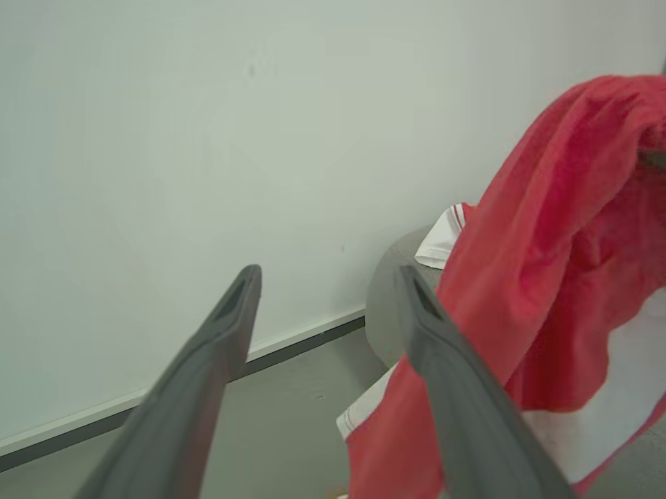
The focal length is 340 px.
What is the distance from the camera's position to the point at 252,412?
2.080 ft

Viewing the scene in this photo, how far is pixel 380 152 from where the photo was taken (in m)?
0.665

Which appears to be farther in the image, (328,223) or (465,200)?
(465,200)

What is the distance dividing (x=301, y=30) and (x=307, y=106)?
0.344ft

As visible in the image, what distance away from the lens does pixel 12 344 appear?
45.7 centimetres

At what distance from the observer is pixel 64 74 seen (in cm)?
37.8

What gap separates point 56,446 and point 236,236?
487mm

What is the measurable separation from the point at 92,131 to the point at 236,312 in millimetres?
459

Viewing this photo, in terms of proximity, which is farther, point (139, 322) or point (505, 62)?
point (505, 62)

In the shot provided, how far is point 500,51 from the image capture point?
71.2cm

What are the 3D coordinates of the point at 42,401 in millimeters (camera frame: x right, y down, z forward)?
(-478, 250, 511)

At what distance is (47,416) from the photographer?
524mm

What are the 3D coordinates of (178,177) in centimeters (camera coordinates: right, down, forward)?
(-22.7, -10.7, 49.2)

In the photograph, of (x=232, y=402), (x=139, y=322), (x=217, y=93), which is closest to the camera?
(x=217, y=93)

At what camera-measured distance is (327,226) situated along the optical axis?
0.673 metres

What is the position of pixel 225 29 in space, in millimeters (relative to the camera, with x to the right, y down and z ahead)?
(-142, -293, 446)

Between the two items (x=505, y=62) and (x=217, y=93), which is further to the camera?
(x=505, y=62)

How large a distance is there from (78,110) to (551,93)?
101.0 cm

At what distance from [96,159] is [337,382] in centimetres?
58.8

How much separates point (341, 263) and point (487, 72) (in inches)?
20.06

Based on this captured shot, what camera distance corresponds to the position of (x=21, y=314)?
44.9cm

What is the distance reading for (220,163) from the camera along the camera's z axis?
1.694 ft

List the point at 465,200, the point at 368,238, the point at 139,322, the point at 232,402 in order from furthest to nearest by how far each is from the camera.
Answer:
the point at 465,200 → the point at 368,238 → the point at 232,402 → the point at 139,322
